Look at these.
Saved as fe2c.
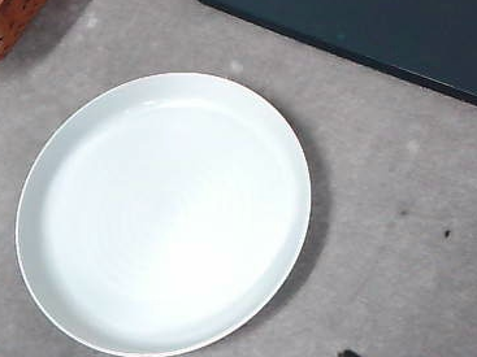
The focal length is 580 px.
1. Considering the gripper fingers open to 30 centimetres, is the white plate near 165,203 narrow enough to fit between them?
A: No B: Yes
B
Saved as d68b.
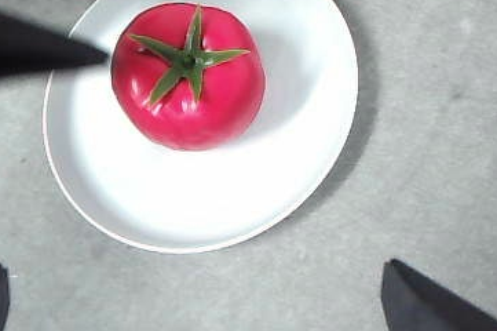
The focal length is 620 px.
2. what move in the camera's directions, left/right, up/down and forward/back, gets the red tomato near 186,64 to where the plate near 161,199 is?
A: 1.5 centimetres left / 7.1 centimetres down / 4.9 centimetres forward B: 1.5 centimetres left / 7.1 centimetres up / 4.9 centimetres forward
A
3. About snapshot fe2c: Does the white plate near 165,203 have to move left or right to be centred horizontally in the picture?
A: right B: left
A
